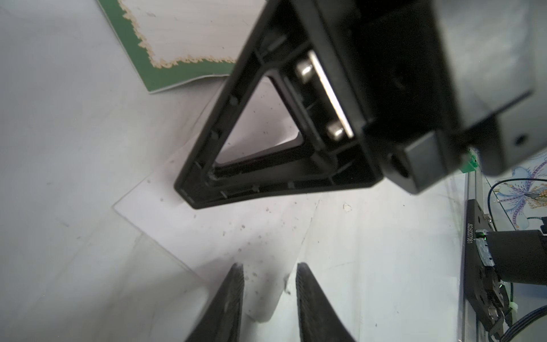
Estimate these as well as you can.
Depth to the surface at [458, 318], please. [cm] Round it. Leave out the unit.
21
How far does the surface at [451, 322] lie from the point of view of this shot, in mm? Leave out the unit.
197
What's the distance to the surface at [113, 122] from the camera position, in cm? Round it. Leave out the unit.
9
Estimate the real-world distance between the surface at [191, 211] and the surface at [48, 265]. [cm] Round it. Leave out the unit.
5
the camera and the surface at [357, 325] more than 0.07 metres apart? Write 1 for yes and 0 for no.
1
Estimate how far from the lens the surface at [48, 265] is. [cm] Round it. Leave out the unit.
7
